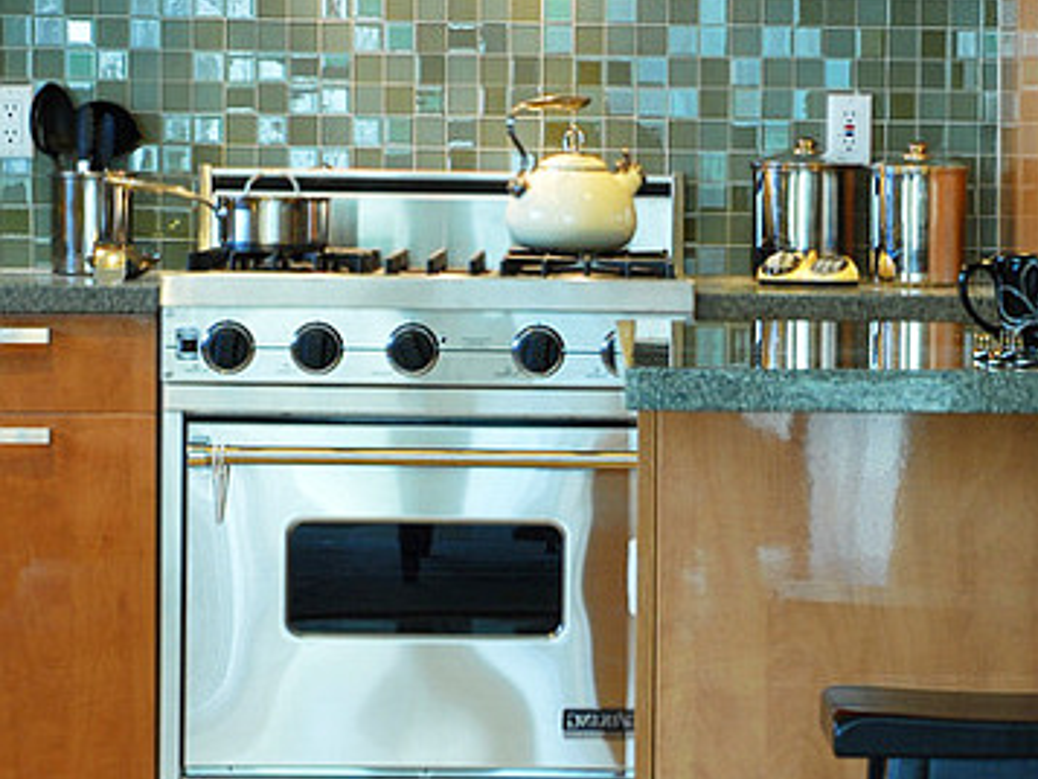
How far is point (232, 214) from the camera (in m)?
4.625
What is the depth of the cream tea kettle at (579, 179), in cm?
443.4
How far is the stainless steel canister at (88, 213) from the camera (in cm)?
453.1
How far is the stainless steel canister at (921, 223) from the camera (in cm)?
468.0
